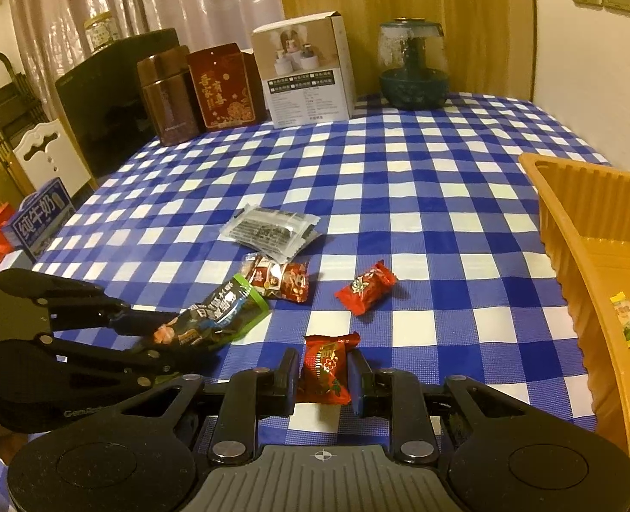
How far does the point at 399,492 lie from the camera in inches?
1.68

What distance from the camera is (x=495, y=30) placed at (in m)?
0.444

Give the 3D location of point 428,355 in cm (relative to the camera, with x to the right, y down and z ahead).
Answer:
(6.7, 5.8, 17.6)

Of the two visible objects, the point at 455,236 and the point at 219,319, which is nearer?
the point at 219,319

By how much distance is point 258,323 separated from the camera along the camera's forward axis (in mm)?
217

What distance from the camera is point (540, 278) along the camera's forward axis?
19.9 cm

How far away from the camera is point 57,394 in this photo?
0.089 m

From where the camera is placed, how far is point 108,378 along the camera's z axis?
0.384 ft

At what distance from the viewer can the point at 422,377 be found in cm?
16.6

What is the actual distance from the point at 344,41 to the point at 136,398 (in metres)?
0.580

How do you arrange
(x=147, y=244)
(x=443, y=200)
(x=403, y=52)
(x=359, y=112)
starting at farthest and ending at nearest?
(x=359, y=112) > (x=403, y=52) > (x=147, y=244) > (x=443, y=200)

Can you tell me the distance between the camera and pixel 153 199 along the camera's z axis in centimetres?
40.4

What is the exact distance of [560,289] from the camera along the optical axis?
7.37 inches

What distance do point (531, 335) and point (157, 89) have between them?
662 mm

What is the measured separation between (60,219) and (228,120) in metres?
0.626

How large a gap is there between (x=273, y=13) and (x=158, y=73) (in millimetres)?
964

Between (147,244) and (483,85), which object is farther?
(483,85)

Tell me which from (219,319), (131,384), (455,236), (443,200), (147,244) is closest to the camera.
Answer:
(131,384)

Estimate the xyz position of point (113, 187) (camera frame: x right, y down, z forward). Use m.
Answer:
(-0.356, -0.128, 0.483)

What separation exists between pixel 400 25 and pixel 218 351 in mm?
512

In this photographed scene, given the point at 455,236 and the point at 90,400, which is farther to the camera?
the point at 455,236

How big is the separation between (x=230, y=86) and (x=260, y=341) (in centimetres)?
48.6

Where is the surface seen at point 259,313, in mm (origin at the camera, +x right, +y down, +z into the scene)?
(-39, 40, 220)
